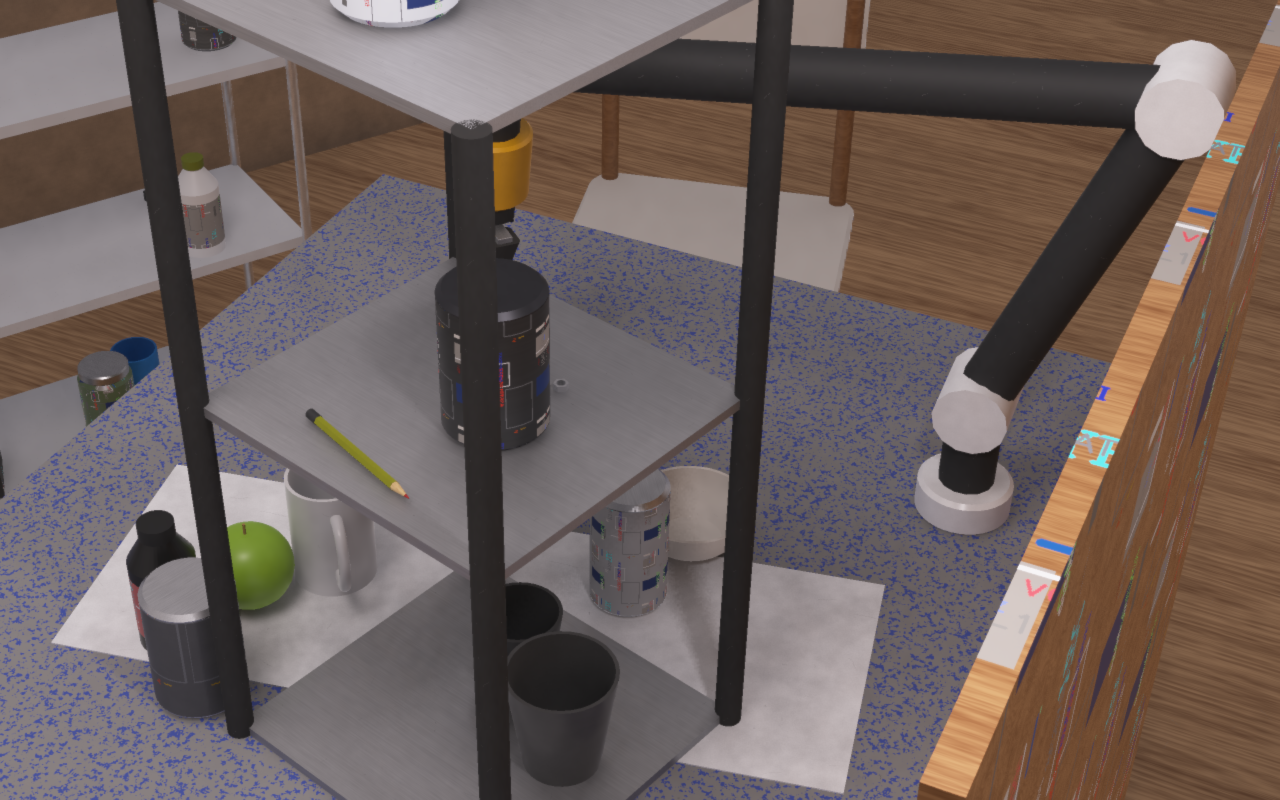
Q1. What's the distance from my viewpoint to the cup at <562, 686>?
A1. Looks like 1.46 m.

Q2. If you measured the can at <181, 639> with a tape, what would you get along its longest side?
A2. It's 0.12 m long.

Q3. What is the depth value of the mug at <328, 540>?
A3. Roughly 1.58 m from the viewpoint.

